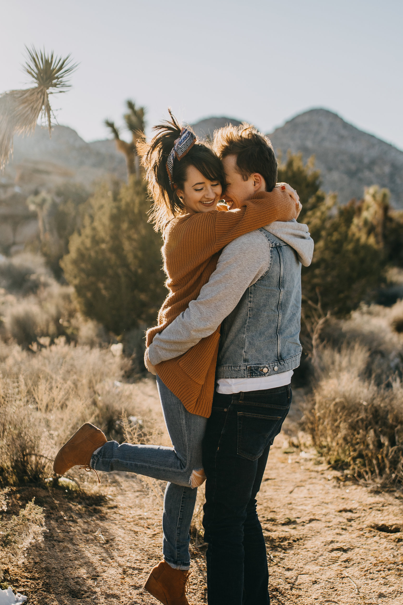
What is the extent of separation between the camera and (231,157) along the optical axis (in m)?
2.01

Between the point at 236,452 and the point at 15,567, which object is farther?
the point at 15,567

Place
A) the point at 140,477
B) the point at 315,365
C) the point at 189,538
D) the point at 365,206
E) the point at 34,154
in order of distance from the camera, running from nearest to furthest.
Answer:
the point at 189,538 → the point at 140,477 → the point at 315,365 → the point at 365,206 → the point at 34,154

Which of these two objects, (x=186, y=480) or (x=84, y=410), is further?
(x=84, y=410)

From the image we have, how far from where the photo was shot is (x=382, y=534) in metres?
3.29

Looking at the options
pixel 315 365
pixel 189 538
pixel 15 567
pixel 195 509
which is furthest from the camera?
pixel 315 365

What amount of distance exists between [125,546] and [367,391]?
10.1 feet

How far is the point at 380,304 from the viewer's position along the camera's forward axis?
571 inches

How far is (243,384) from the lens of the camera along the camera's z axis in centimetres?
183

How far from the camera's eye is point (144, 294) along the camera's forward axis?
9.45 m

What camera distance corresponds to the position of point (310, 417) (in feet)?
17.4

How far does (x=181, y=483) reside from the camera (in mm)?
1992

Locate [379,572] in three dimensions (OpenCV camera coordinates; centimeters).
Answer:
(106, 160, 282)

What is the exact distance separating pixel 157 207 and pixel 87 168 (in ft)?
244

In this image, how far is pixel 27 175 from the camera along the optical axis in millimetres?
56510

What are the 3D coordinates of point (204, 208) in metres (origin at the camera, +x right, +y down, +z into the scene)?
(0.02, -0.38, 2.02)

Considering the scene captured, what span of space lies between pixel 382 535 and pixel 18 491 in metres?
2.54

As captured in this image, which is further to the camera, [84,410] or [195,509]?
[84,410]

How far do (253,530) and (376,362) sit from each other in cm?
570

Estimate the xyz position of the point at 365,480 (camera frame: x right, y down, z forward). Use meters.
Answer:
(1.42, 1.54, 4.16)

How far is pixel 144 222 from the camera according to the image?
30.5 feet

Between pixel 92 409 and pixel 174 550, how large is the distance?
3.11 metres

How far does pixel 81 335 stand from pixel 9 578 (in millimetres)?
6890
